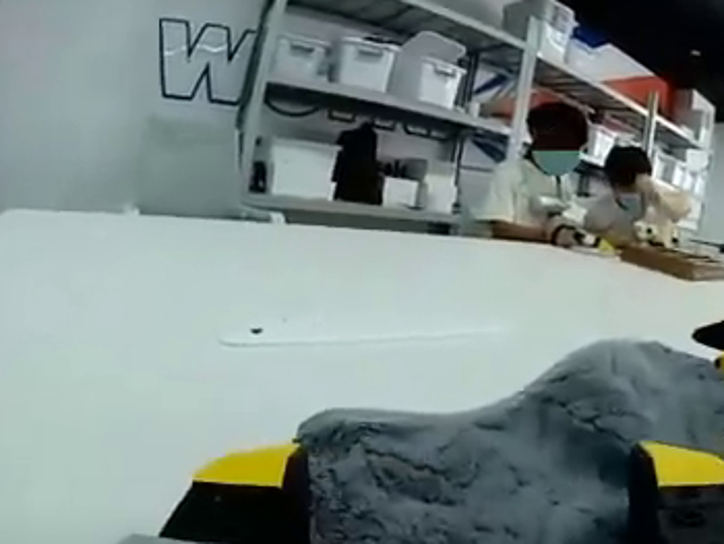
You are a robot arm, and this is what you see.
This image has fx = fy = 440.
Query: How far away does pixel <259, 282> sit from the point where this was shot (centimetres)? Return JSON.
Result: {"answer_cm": 48.9}
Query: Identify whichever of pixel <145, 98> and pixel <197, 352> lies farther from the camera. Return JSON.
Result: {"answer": "pixel <145, 98>"}
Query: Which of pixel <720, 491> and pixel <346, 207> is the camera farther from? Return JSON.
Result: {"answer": "pixel <346, 207>"}
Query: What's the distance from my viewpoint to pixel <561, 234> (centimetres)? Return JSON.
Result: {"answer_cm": 119.2}
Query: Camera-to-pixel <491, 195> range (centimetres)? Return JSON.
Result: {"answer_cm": 159.7}
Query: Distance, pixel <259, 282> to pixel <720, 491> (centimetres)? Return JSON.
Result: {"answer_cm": 46.6}
